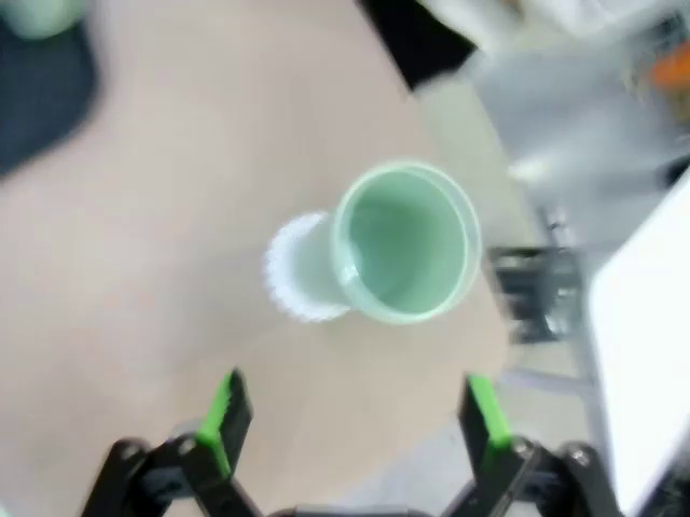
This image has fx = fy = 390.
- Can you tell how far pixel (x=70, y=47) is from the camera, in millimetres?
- Close to 272 mm.
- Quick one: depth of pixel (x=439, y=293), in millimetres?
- Roughly 223 mm.
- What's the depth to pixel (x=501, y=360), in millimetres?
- Around 428 mm.
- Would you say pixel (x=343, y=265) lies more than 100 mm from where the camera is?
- yes
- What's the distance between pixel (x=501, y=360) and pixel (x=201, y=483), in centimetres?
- ~41.2 cm
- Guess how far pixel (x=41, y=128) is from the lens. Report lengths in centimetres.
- Depth: 26.3 cm.
